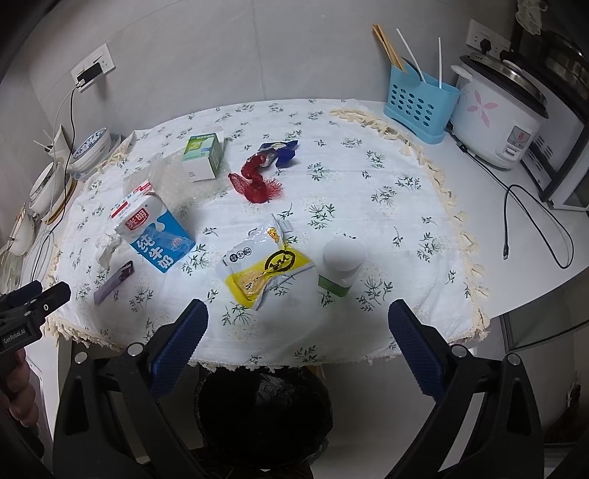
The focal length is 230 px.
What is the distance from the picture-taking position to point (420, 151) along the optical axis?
36.3 cm

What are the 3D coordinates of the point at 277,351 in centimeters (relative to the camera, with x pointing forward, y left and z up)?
(22.4, 2.4, -11.9)

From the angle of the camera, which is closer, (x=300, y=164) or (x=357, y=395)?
(x=300, y=164)

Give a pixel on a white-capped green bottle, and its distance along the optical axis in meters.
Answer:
[341,264], 0.203 meters

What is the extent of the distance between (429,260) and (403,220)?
0.070 meters

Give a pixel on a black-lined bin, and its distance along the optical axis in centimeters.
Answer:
(263, 413), 50.1 centimeters

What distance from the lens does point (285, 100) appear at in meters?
0.488

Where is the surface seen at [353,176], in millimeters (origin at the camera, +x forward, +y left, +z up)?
(346, -85, 102)

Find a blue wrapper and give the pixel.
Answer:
[280,153]

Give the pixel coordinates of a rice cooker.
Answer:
(497, 118)

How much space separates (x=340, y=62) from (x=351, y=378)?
114.6 cm

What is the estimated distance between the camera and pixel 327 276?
0.721ft

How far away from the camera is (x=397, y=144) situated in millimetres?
389

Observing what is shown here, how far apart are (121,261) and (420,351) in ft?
1.312

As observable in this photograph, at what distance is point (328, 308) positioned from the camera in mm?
245

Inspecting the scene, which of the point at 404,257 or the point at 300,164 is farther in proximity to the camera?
the point at 300,164

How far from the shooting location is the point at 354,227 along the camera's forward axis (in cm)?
29.9

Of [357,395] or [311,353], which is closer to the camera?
[311,353]

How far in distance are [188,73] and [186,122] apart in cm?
13.6

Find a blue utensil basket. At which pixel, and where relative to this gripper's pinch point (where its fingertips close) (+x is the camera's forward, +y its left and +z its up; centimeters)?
[420, 105], offset (23.5, -25.0, 31.8)

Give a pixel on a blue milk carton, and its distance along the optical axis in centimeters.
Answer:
(157, 234), 23.4 centimeters

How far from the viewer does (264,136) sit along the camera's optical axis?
41.6 cm

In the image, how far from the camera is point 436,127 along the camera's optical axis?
368 mm
